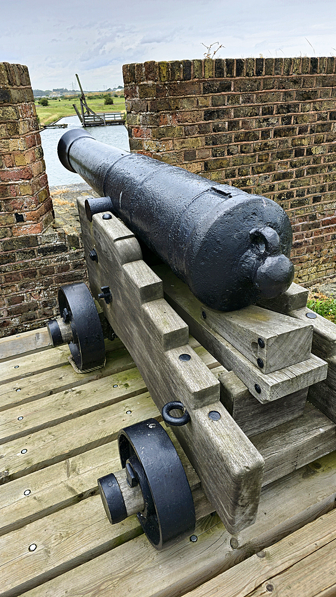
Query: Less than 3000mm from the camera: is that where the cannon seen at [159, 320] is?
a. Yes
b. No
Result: a. Yes
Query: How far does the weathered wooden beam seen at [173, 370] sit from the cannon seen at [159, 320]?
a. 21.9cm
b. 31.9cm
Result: a. 21.9cm
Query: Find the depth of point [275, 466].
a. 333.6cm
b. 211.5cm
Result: b. 211.5cm
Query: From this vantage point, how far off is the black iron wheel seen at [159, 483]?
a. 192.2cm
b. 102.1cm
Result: a. 192.2cm
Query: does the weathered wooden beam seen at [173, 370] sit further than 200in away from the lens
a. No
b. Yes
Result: a. No
